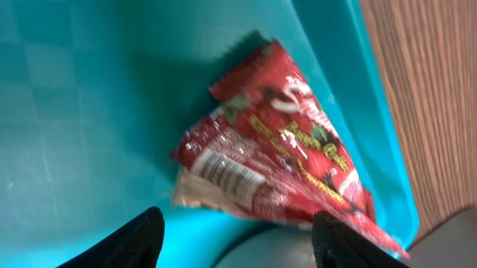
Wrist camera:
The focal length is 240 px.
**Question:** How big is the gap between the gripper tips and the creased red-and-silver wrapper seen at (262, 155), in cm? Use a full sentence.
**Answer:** From the fingertips, the distance to the creased red-and-silver wrapper seen at (262, 155) comes to 2.9 cm.

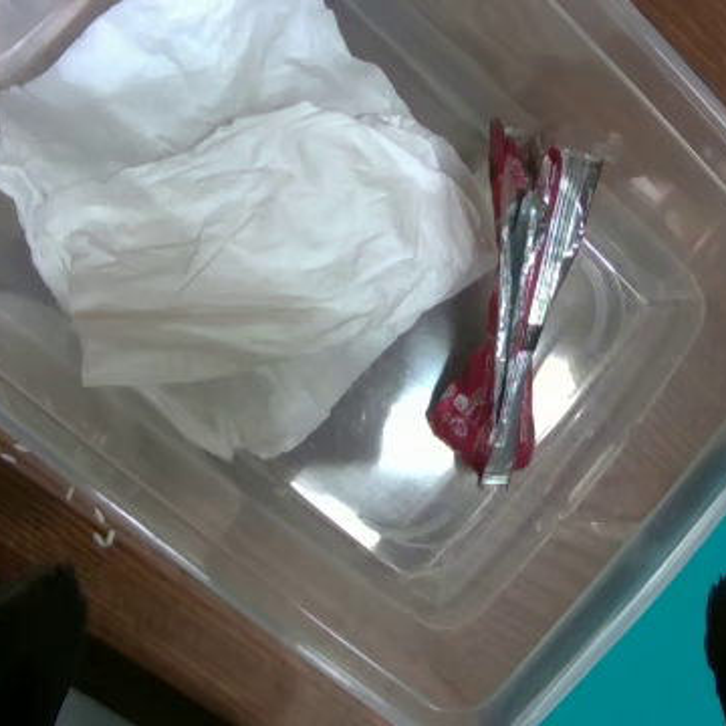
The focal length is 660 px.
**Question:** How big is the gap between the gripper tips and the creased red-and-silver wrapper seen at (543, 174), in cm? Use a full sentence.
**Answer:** From the fingertips, the distance to the creased red-and-silver wrapper seen at (543, 174) comes to 14.5 cm.

